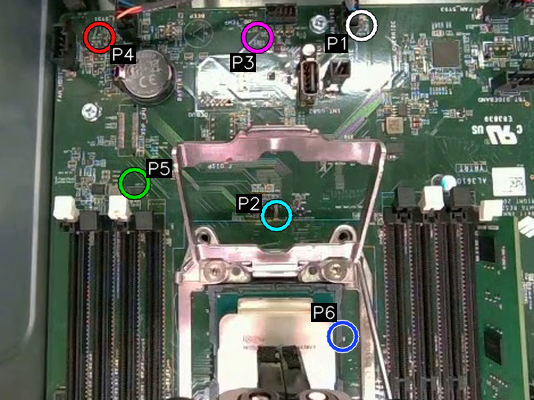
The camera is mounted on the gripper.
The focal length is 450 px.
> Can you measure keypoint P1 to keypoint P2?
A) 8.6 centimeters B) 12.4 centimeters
A)
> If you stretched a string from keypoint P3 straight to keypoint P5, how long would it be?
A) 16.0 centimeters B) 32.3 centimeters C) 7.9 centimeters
C)
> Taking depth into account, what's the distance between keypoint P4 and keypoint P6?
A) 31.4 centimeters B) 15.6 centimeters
B)
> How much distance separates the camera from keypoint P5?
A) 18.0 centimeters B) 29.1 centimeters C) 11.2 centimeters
A)
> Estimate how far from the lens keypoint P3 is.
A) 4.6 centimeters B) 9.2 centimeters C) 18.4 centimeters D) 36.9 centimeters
C)
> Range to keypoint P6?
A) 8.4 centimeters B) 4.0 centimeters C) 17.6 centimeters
C)
